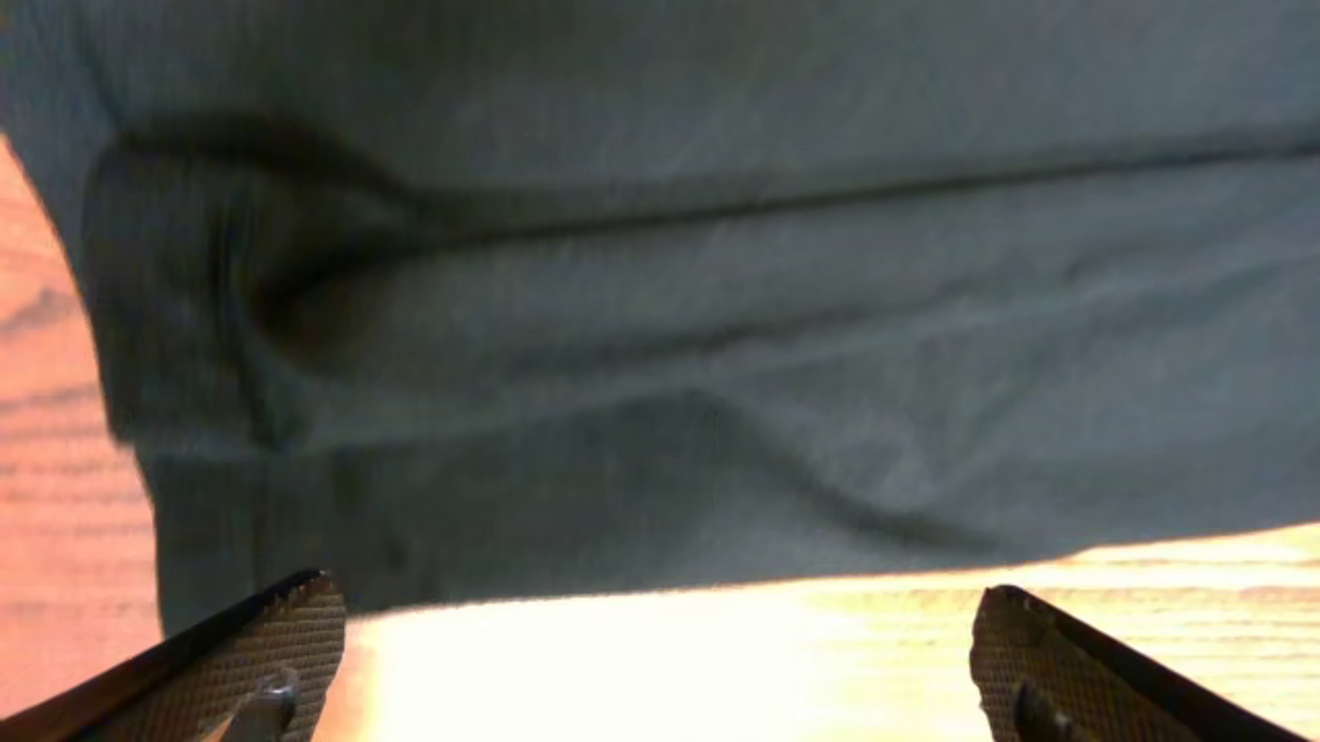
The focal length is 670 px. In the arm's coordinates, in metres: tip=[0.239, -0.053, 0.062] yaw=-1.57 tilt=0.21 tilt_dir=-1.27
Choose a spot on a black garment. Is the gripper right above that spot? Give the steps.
Black garment: pixel (611, 295)
Spot straight below the gripper: (598, 398)
Gap right in the picture: about 0.004 m
Gap up in the picture: about 0.026 m
Picture right, in the arm's axes = (cos(yaw), sin(yaw)) = (cos(-1.57), sin(-1.57)) = (0.001, -1.000)
Picture up, in the arm's axes = (-sin(yaw), cos(yaw)) = (1.000, 0.001)
Move = gap right * picture right + gap up * picture up = 0.004 * (0.001, -1.000) + 0.026 * (1.000, 0.001) = (0.026, -0.004) m
Goal = tip + move = (0.239, -0.053) + (0.026, -0.004) = (0.265, -0.057) m
Distance to move = sqrt(0.026^2 + (-0.004)^2) = 0.026 m
Lined up (within 0.02 m)? 0.026 >= 0.02, so no
